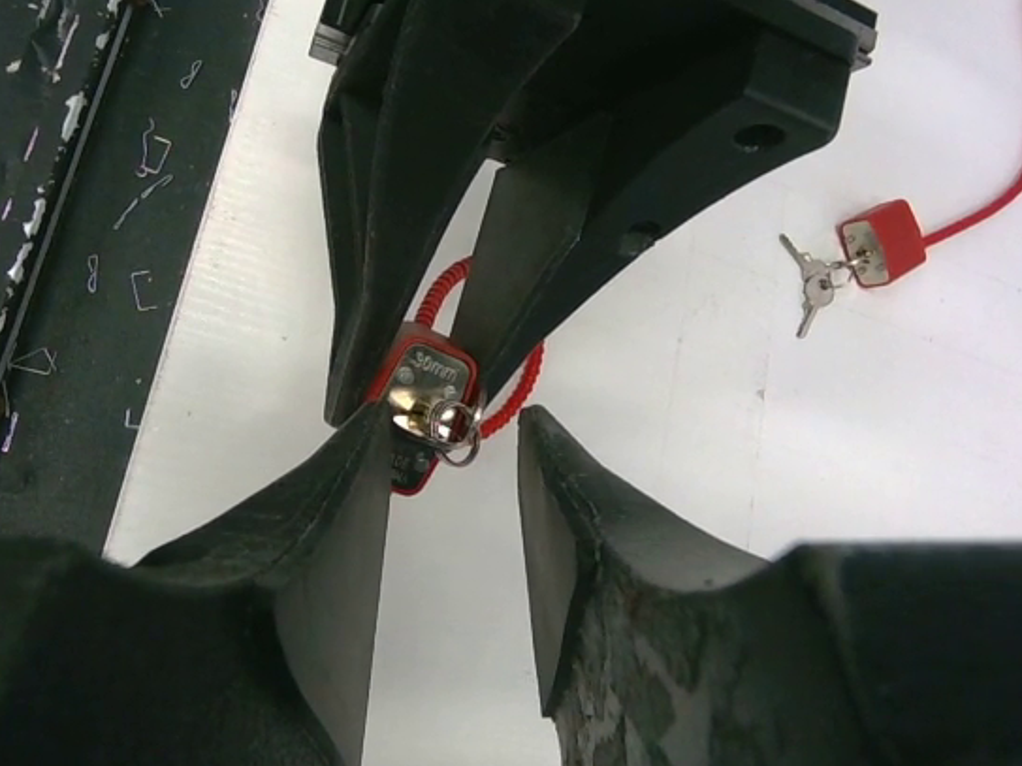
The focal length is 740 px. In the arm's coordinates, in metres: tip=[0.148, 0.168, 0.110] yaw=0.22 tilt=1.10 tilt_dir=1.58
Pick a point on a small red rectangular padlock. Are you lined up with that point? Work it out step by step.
Small red rectangular padlock: at (883, 238)
Going straight down, the gripper lands at: (337, 442)
Offset right in the image: about 0.243 m
Offset up in the image: about 0.094 m
Image right, in the arm's axes = (cos(yaw), sin(yaw)) = (cos(0.22), sin(0.22)) = (0.976, 0.218)
Image up, in the arm's axes = (-sin(yaw), cos(yaw)) = (-0.218, 0.976)
Move = offset right * image right + offset up * image up = 0.243 * (0.976, 0.218) + 0.094 * (-0.218, 0.976) = (0.217, 0.145) m
Goal = tip + move = (0.148, 0.168) + (0.217, 0.145) = (0.365, 0.313) m
Distance to move = sqrt(0.217^2 + 0.145^2) = 0.261 m
Lined up (within 0.02 m)? 0.261 >= 0.02, so no
